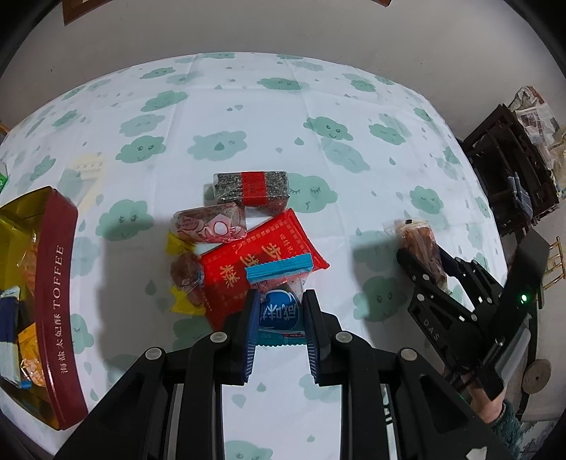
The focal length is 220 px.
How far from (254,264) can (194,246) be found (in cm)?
5.4

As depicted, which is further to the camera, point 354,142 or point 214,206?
point 354,142

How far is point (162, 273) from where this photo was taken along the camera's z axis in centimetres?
16.4

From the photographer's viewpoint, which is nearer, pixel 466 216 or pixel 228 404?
pixel 228 404

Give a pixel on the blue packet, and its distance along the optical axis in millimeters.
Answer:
(279,311), 110 millimeters

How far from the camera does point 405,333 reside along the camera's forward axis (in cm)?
18.6

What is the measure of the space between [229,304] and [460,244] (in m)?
0.319

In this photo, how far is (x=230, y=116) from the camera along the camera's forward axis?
237mm

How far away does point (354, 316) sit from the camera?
7.19 inches

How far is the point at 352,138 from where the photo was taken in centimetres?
26.3

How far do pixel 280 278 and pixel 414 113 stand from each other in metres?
0.466

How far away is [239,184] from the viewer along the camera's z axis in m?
0.165

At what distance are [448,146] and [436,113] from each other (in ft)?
0.499

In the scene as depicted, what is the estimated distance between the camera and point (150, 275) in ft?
0.529

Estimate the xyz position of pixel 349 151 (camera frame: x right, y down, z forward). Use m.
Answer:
(0.085, -0.113, 0.251)

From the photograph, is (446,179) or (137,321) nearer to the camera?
(137,321)

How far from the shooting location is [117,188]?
18.0 cm

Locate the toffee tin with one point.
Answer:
(57, 283)

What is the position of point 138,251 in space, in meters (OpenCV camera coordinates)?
(-0.129, 0.009, 0.165)
